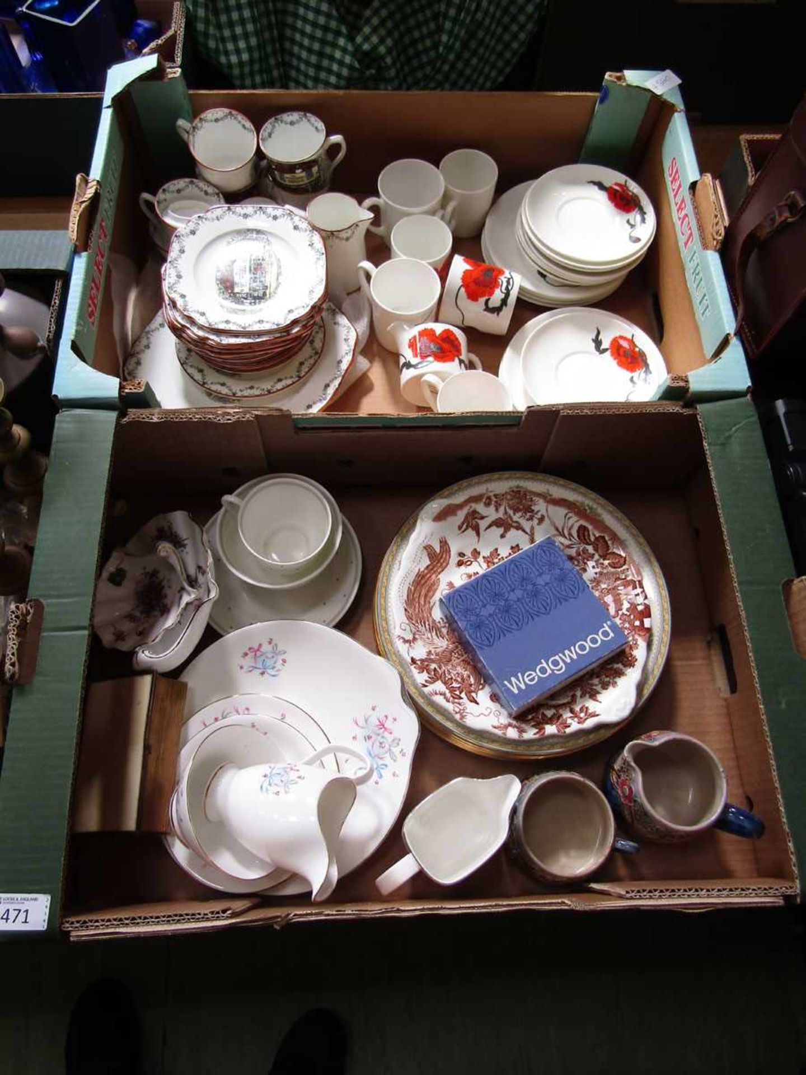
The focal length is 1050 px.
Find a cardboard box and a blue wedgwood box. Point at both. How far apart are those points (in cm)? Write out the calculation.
Cardboard box: pixel (377, 141), depth ≈ 108.3 cm
Blue wedgwood box: pixel (531, 624), depth ≈ 88.9 cm
Difference across the image ≈ 50.0 cm
Depth difference = 108.3 − 88.9 = 19.4 cm
Total distance = √(difference across the image² + depth difference²) = √(50.0² + 19.4²) = 53.6 cm
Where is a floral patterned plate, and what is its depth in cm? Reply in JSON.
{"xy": [484, 543], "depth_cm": 95.9}
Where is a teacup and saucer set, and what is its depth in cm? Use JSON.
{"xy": [282, 554], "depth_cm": 94.7}
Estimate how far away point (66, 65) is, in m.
1.11
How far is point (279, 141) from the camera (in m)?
1.04
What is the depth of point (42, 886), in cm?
73.7
